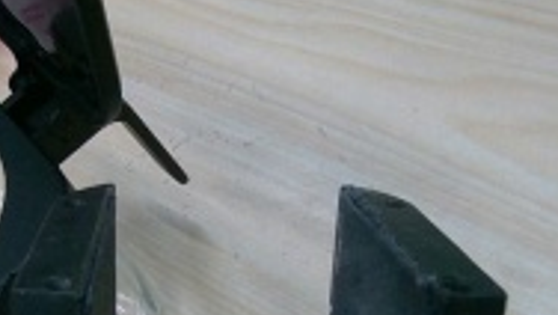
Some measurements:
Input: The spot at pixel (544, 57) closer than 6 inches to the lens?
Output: No.
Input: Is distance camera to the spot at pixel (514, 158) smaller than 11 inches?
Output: Yes.
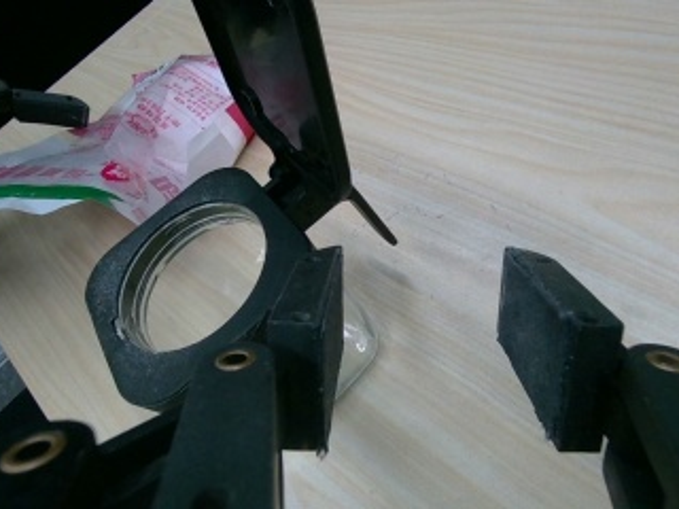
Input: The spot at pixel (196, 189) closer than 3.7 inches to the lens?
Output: No.
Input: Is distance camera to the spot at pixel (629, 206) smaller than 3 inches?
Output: No.
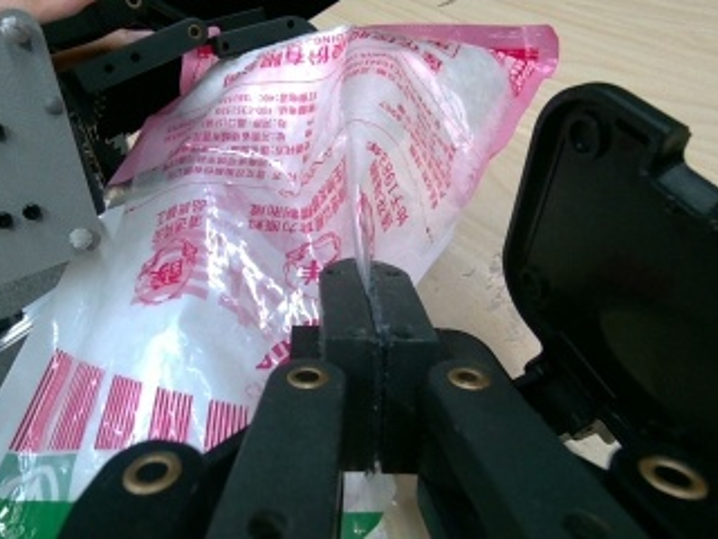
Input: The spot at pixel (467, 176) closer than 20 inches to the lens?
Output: Yes.
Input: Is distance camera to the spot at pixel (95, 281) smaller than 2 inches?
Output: No.
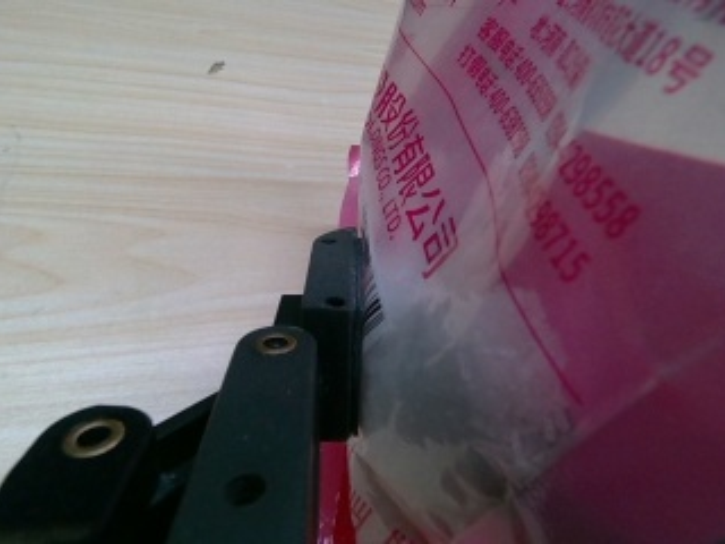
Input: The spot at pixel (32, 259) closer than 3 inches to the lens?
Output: No.
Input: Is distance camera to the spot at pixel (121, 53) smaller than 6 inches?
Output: No.
